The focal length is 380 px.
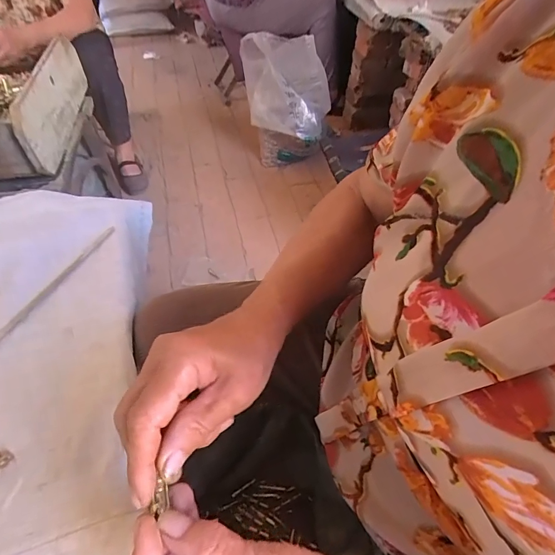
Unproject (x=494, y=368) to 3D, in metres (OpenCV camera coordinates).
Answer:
(0.102, 0.043, 0.180)

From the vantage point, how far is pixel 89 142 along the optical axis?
3.717ft

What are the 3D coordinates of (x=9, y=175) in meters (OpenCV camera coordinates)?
(-0.549, -0.209, 0.780)

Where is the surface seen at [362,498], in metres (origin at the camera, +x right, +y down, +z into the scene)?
(0.072, 0.186, 0.320)

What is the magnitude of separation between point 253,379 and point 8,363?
28.2cm

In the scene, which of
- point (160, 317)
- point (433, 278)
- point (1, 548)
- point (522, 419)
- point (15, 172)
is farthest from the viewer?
point (15, 172)

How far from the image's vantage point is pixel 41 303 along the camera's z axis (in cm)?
41.9

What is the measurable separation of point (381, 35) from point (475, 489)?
1613 mm

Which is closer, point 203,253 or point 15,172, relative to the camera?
point 15,172

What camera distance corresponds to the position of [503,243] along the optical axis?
0.629 ft

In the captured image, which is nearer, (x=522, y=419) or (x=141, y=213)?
(x=522, y=419)

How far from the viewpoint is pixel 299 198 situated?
1.38 metres

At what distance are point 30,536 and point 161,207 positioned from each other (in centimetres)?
131.7

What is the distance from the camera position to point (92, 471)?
309 millimetres

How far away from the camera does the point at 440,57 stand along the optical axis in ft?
0.90

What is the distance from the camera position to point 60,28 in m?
1.12

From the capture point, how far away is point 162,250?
47.94 inches

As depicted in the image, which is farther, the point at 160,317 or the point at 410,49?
the point at 410,49

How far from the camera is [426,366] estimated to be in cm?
20.8

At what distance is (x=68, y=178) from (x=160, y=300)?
63.2 centimetres

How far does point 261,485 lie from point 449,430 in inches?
17.79

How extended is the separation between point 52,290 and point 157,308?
12.8cm

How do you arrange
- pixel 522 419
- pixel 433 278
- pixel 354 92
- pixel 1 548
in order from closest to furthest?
pixel 522 419
pixel 433 278
pixel 1 548
pixel 354 92
